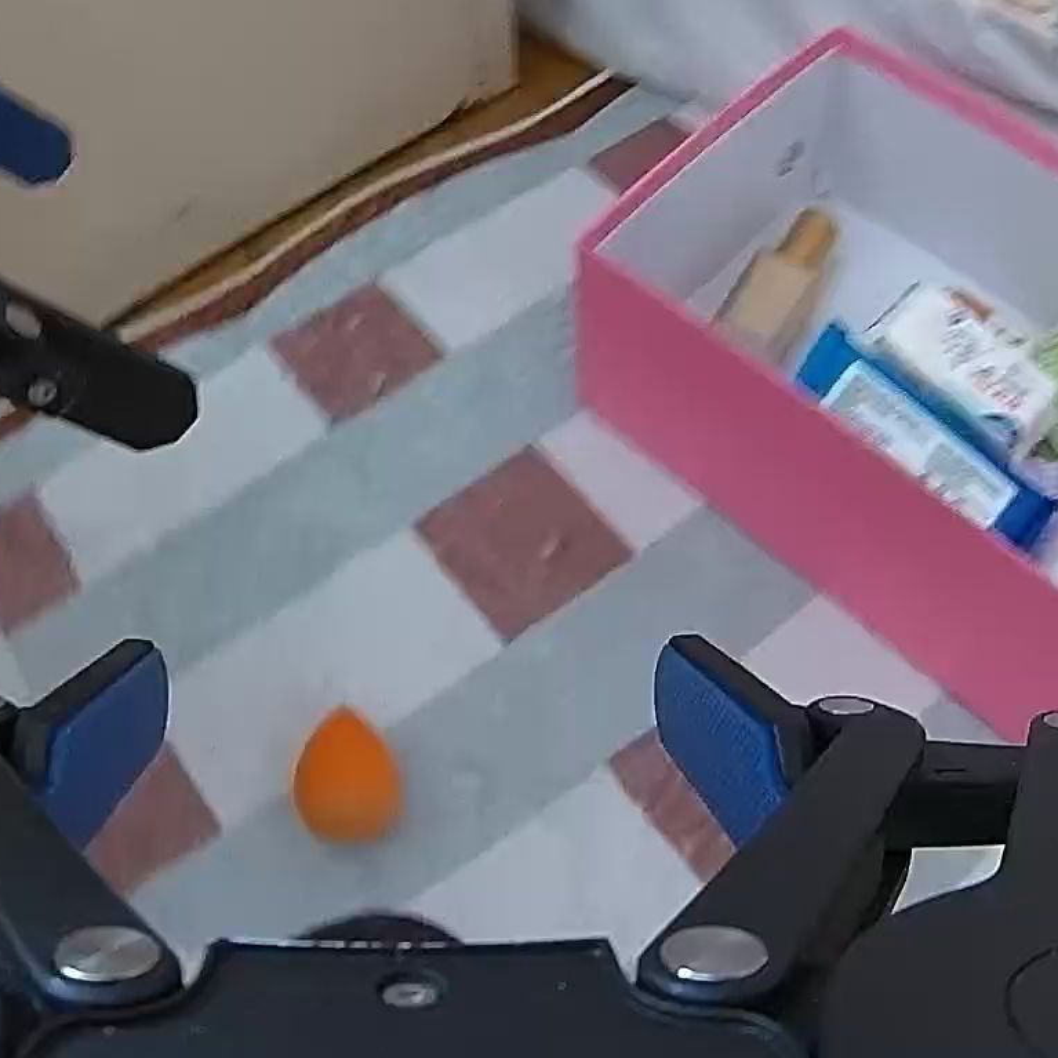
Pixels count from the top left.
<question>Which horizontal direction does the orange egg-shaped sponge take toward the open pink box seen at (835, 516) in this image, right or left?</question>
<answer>right</answer>
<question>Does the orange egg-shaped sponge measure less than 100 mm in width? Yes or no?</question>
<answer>yes</answer>
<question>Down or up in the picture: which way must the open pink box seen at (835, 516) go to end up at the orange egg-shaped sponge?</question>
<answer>down</answer>
